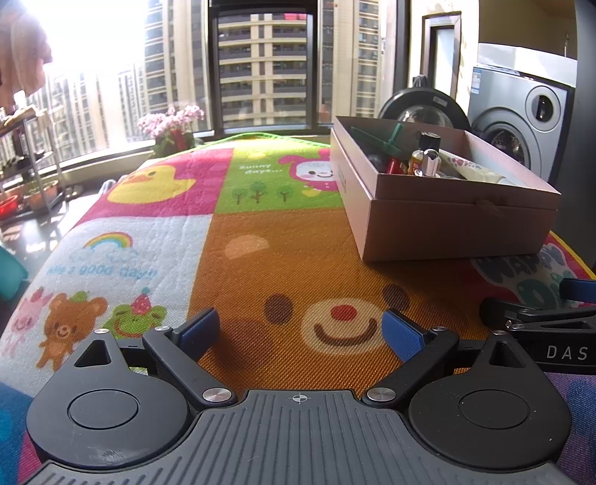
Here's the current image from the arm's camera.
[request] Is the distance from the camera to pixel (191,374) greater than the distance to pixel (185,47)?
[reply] Nope
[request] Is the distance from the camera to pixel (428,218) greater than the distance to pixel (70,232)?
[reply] Nope
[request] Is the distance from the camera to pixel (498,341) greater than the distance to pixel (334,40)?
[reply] Nope
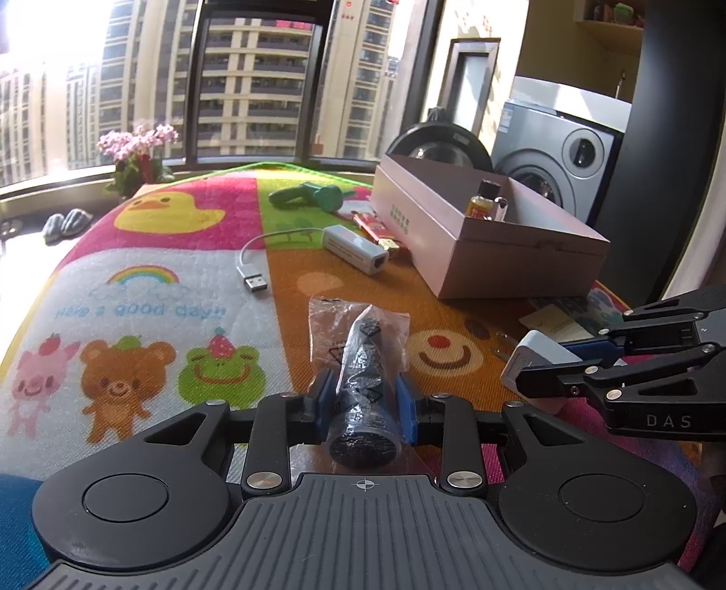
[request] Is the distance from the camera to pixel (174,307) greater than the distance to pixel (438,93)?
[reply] Nope
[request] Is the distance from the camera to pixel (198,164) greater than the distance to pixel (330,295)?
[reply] Yep
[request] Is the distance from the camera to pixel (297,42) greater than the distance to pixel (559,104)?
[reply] Yep
